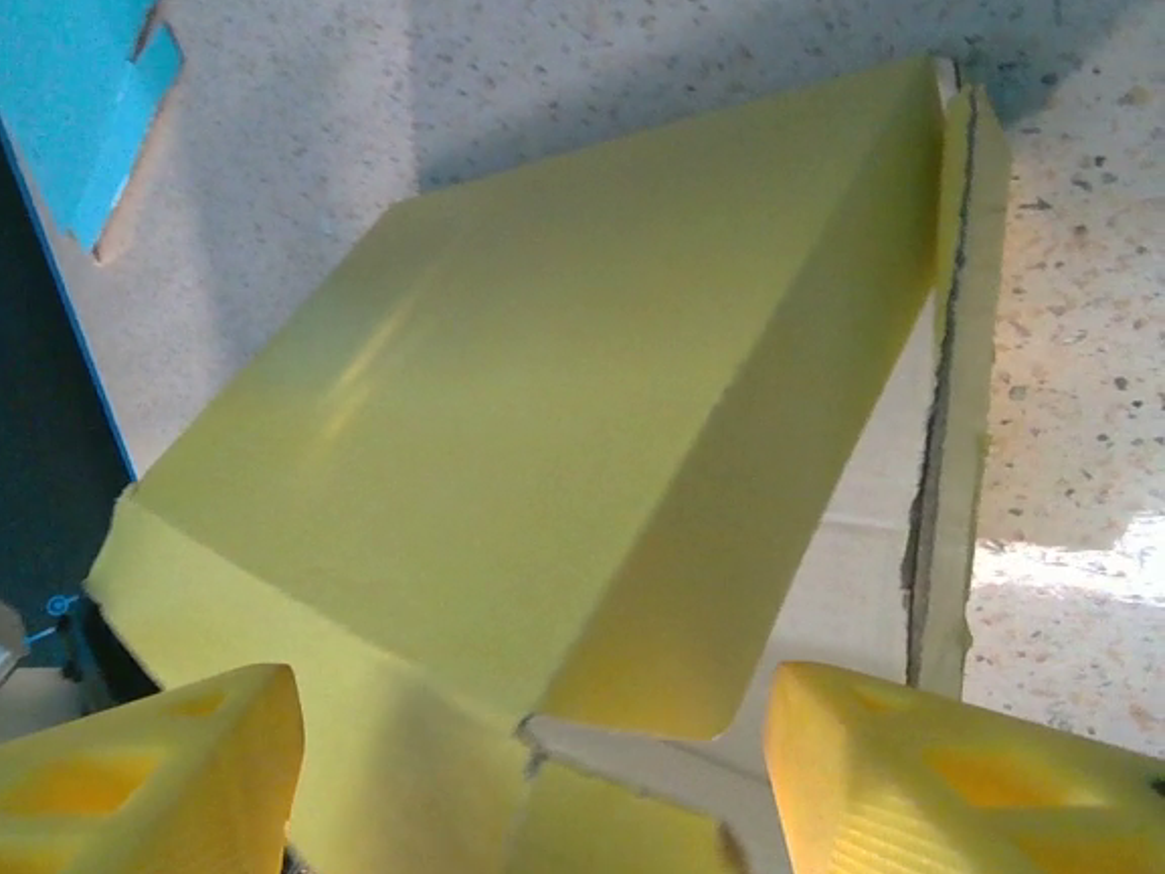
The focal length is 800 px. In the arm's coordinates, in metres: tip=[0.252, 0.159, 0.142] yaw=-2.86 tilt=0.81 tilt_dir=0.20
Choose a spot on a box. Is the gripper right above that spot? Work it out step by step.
Box: pixel (510, 492)
Going straight down, the gripper lands at: (532, 702)
Error right in the picture ≈ -0.027 m
Error up in the picture ≈ 0.009 m
Picture right, in the arm's axes = (cos(yaw), sin(yaw)) = (cos(-2.86), sin(-2.86)) = (-0.961, -0.278)
Picture up, in the arm's axes = (-sin(yaw), cos(yaw)) = (0.278, -0.961)
Move = error right × picture right + error up × picture up = -0.027 × (-0.961, -0.278) + 0.009 × (0.278, -0.961) = (0.028, -0.001) m
New position = tip + move = (0.252, 0.159) + (0.028, -0.001) = (0.280, 0.158) m
Length of the move = √(0.028² + (-0.001)²) = 0.028 m
Lined up (within 0.02 m)? 0.028 ≥ 0.02, so no
